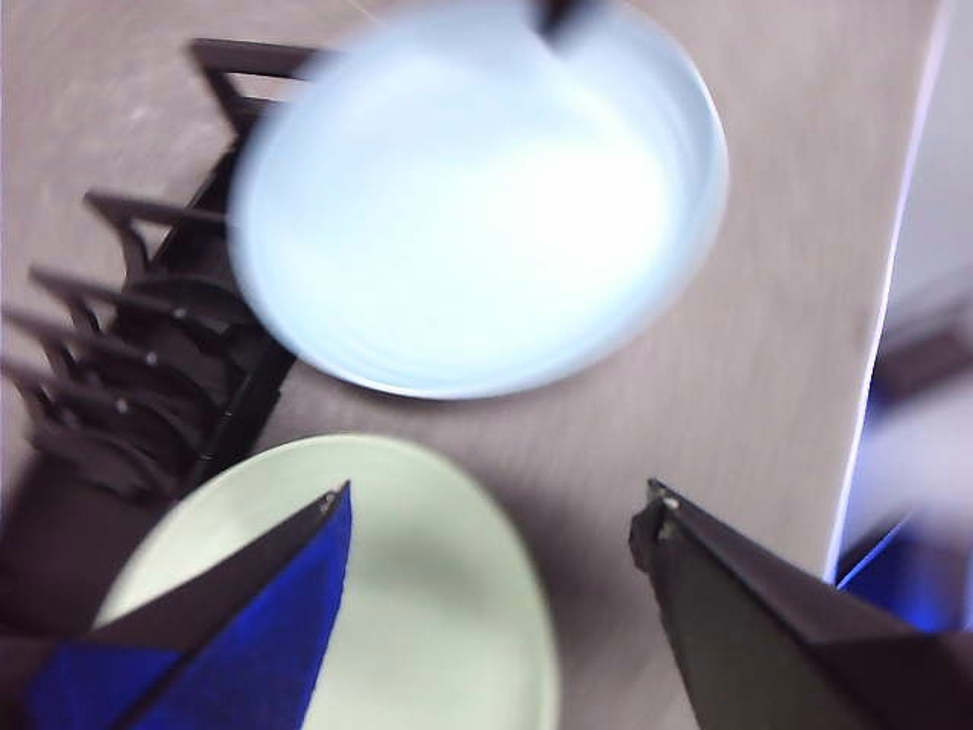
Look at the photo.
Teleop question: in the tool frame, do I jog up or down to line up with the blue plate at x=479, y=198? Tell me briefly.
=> Shift up.
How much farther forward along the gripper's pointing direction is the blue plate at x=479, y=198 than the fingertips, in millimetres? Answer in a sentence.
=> Projected onto the approach axis, the distance from the fingertips to the blue plate at x=479, y=198 comes to 235 mm.
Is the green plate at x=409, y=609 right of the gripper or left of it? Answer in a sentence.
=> In this image, the green plate at x=409, y=609 sits on the gripper's left.
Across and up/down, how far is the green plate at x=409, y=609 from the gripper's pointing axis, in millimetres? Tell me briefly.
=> Go 38 mm left and 130 mm down.
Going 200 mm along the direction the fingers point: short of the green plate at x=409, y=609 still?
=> nope
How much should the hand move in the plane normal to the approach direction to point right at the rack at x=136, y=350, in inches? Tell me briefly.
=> Go 6 in left and 1 in down.
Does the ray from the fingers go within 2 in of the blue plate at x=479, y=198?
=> yep
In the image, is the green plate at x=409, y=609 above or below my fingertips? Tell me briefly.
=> The green plate at x=409, y=609 appears below the fingertips in the image.
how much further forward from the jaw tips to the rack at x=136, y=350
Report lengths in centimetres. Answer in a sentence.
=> Along the tool axis, the rack at x=136, y=350 sits beyond the tool tip by 17 cm.
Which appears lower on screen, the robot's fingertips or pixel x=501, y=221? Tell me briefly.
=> The robot's fingertips are lower in the photo.
